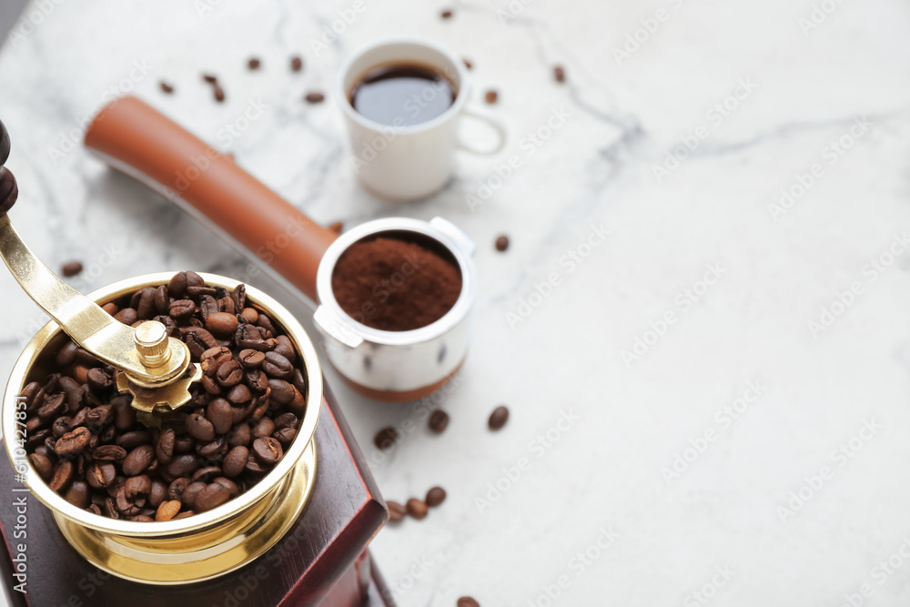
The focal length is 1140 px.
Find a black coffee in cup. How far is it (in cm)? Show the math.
Position in the image: (402, 94)
Edges: (348, 96), (457, 92)
Size in the image = √((457 - 348)² + (96 - 92)²) = 109 px
Actual size ≈ 5.4 cm
Distance = focal length · actual size / size in the image = 1140 · 5.4 / 109 = 56.5 cm
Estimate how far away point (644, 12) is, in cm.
64.6
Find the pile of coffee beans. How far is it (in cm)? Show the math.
Position in the image: (187, 436)
Edges: (37, 474), (294, 351)
Size in the image = √((294 - 37)² + (474 - 351)²) = 285 px
Actual size ≈ 9.2 cm
Distance = focal length · actual size / size in the image = 1140 · 9.2 / 285 = 36.8 cm
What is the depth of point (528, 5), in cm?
64.2
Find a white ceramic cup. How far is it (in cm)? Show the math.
Position in the image: (404, 144)
Edges: (402, 38), (413, 198)
Size in the image = √((413 - 402)² + (198 - 38)²) = 160 px
Actual size ≈ 7.9 cm
Distance = focal length · actual size / size in the image = 1140 · 7.9 / 160 = 56.3 cm
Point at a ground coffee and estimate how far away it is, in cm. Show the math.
Position in the image: (395, 284)
Edges: (332, 278), (460, 291)
Size in the image = √((460 - 332)² + (291 - 278)²) = 129 px
Actual size ≈ 5.6 cm
Distance = focal length · actual size / size in the image = 1140 · 5.6 / 129 = 49.5 cm
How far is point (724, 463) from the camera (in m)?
0.53
